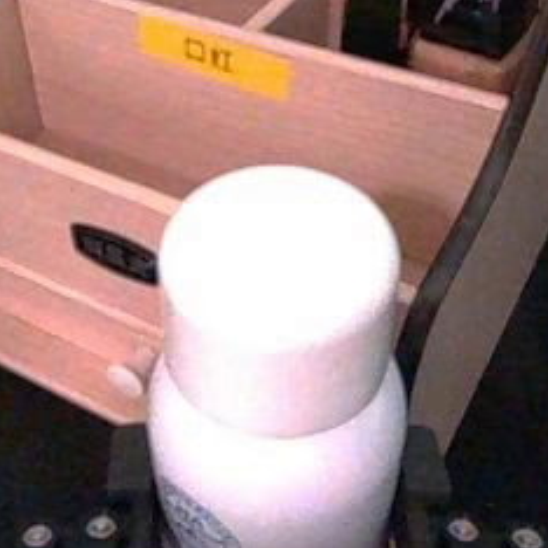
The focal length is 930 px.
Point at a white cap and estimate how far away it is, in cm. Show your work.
Position in the image: (277, 258)
Edges: (279, 167), (279, 434)
Span in the image = 434 - 167 = 267 px
Real span ≈ 3.8 cm
Distance = focal length · real span / span in the image = 930 · 3.8 / 267 = 13.2 cm
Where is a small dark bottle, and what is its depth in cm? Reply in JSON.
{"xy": [476, 8], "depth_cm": 23.6}
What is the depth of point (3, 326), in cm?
30.8
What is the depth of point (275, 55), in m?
0.251
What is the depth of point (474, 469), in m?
0.266
